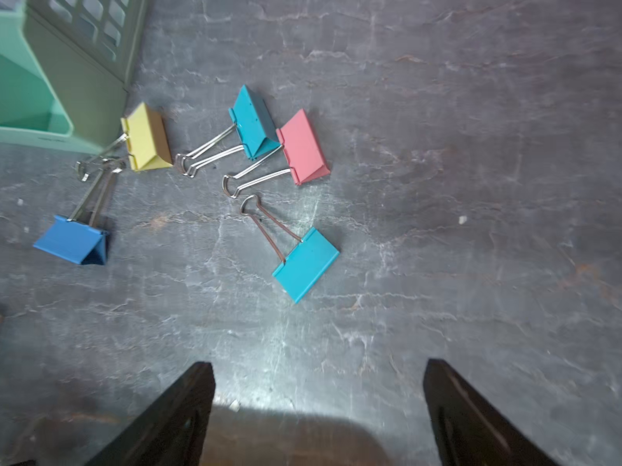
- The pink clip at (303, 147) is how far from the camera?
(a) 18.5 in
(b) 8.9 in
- (b)
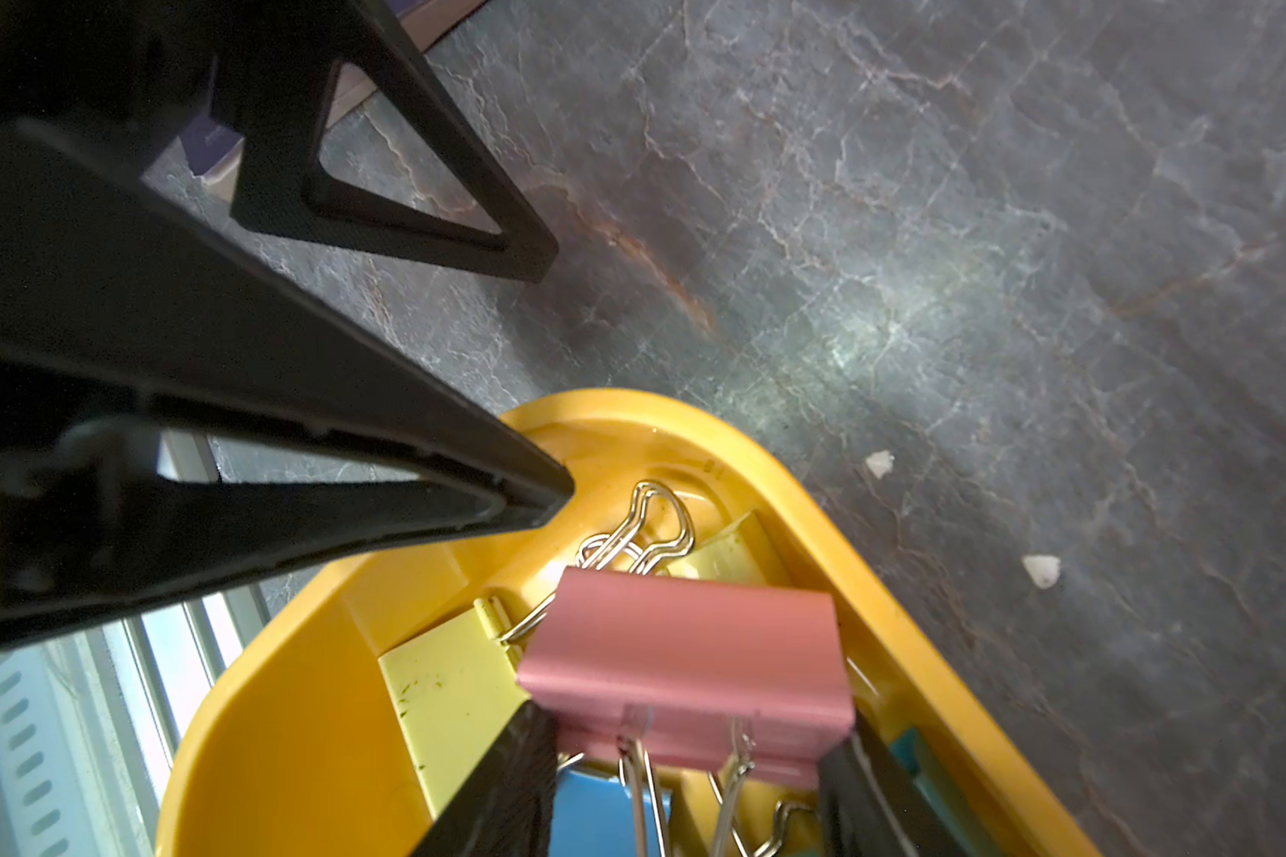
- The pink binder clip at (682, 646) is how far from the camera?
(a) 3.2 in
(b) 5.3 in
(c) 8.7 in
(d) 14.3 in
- (a)
